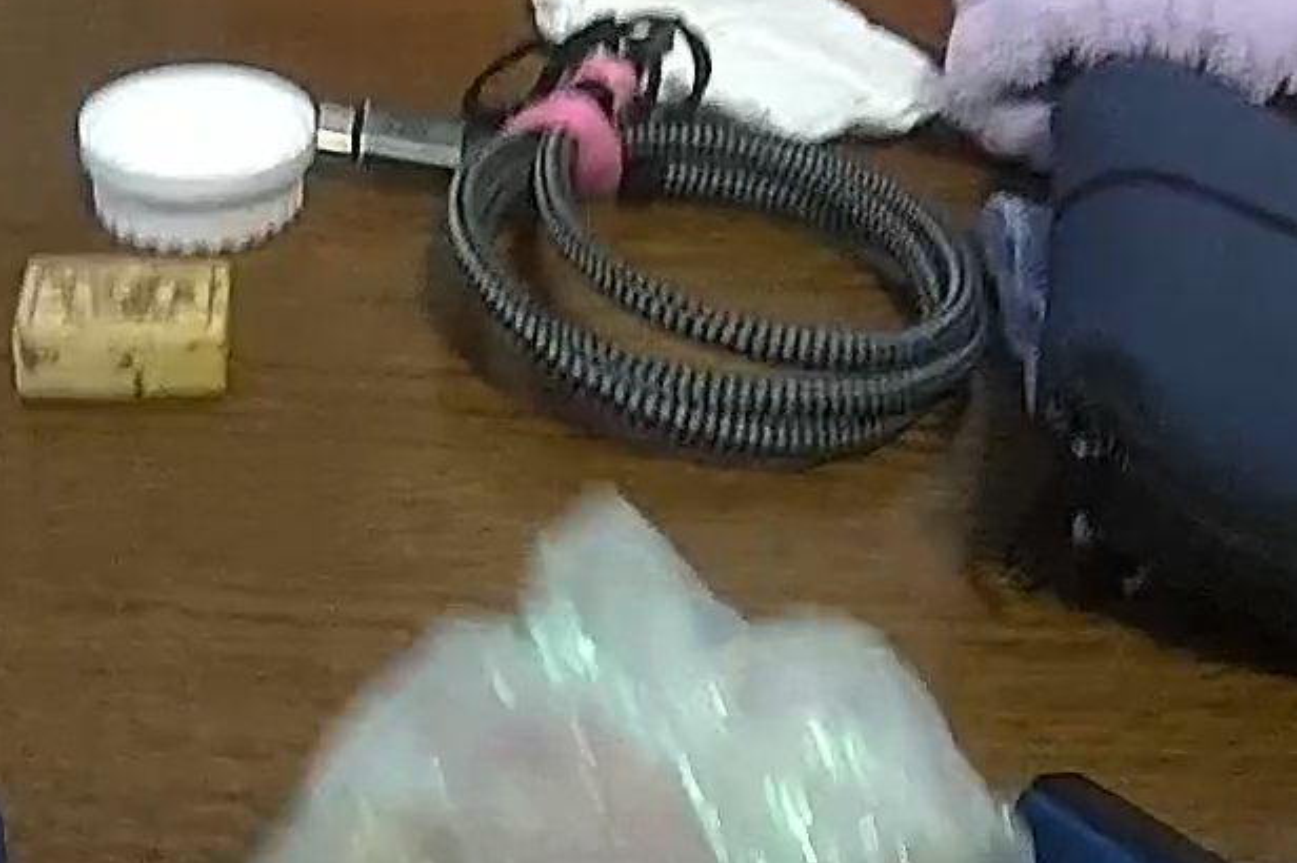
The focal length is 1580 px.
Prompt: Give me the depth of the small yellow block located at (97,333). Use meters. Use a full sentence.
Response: The distance between the lens and the small yellow block located at (97,333) is 0.217 m.

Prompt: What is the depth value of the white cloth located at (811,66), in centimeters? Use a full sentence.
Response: The z-distance from the camera to the white cloth located at (811,66) is 31.9 cm.

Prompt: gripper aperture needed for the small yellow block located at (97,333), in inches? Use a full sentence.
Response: The real-world width of the small yellow block located at (97,333) is close to 1.2 in.

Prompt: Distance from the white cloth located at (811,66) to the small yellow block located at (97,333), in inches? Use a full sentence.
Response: The small yellow block located at (97,333) and the white cloth located at (811,66) sit about 6.7 in from each other.

